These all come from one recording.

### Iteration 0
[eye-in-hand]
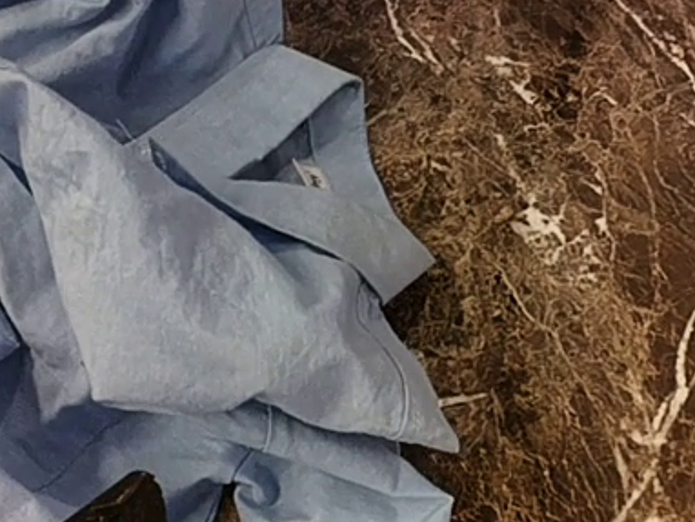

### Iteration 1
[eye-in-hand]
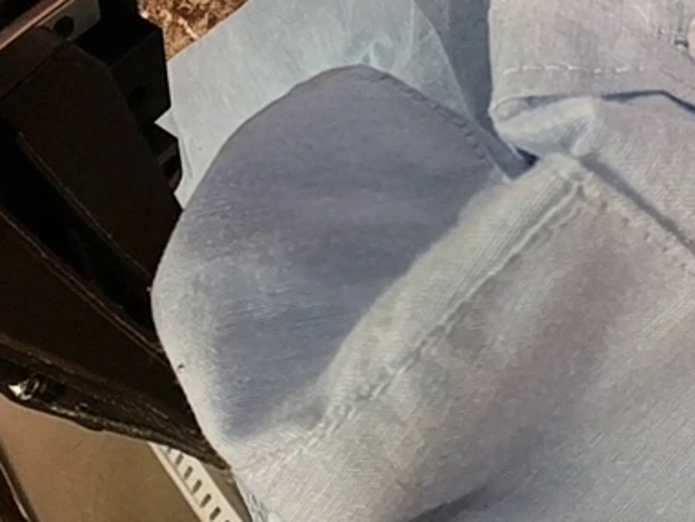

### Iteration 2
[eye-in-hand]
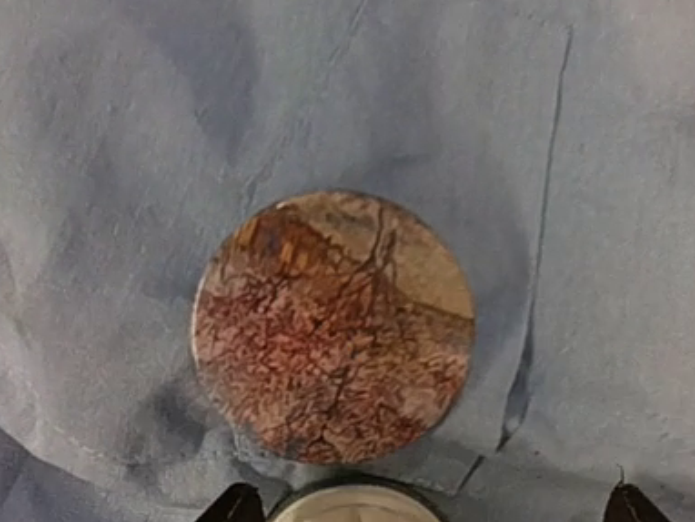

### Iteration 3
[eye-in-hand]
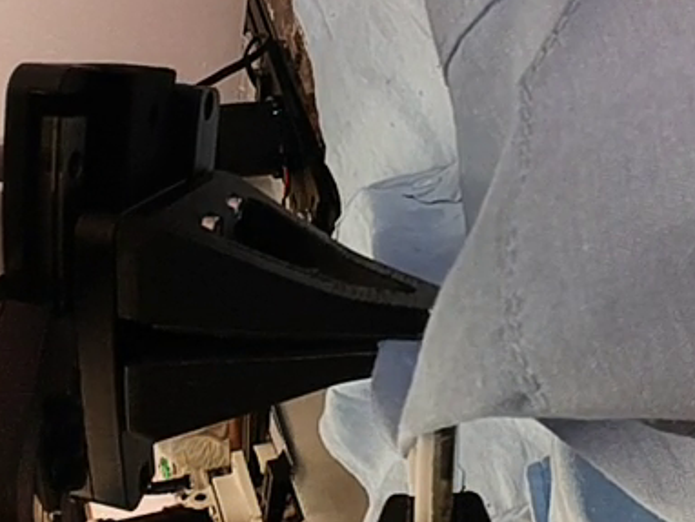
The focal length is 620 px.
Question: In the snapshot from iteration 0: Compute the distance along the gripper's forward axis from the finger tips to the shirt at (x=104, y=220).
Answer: About 9 centimeters

